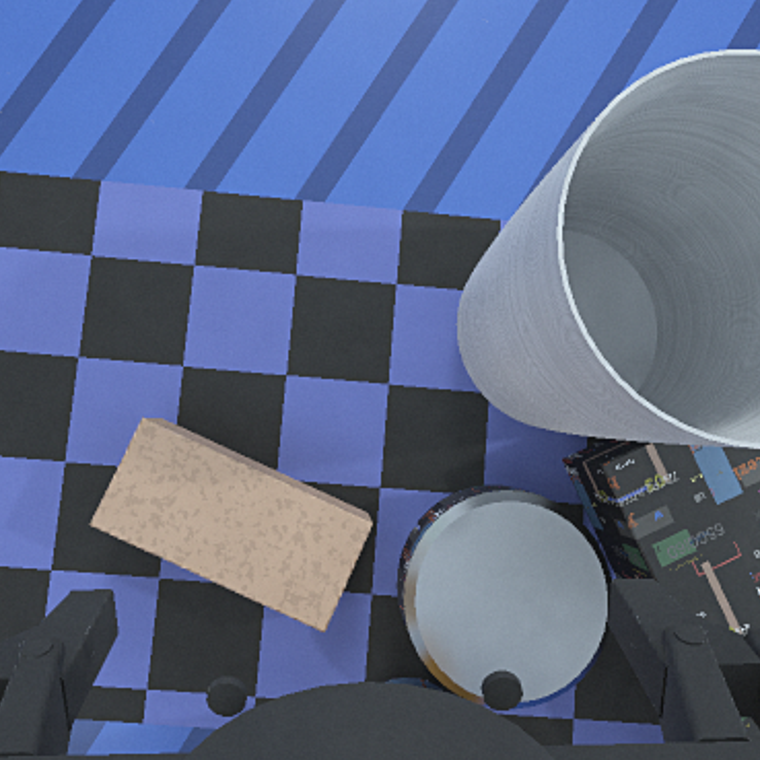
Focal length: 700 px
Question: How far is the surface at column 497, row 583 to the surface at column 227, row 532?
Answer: around 10.8 centimetres

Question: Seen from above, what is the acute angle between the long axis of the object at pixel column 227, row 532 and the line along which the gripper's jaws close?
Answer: around 26°

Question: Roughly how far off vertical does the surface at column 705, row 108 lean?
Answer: around 0°

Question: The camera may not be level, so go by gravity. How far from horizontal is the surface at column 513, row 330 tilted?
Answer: around 89°

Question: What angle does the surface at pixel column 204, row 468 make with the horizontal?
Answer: around 0°

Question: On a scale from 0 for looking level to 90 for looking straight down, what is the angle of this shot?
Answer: around 84°

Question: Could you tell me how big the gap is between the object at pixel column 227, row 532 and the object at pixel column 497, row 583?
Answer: around 2.0 centimetres

